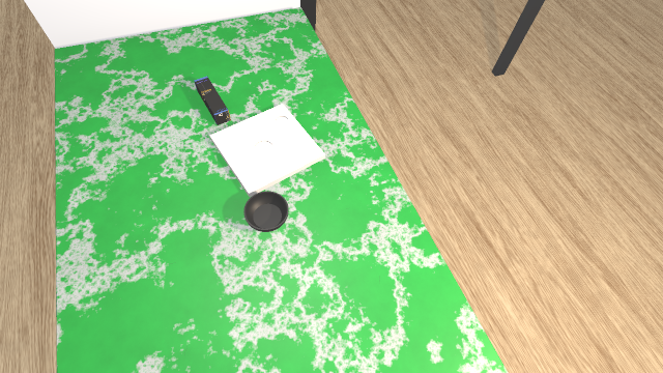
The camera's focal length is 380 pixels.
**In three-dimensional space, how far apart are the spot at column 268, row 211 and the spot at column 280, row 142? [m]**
0.166

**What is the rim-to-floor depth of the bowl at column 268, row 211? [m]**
0.024

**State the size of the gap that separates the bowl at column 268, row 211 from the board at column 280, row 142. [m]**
0.021

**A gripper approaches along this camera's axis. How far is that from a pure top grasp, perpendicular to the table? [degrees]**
33

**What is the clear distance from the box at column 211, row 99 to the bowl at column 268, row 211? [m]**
0.221

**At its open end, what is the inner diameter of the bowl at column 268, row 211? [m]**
0.077

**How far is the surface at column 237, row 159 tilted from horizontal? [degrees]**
0

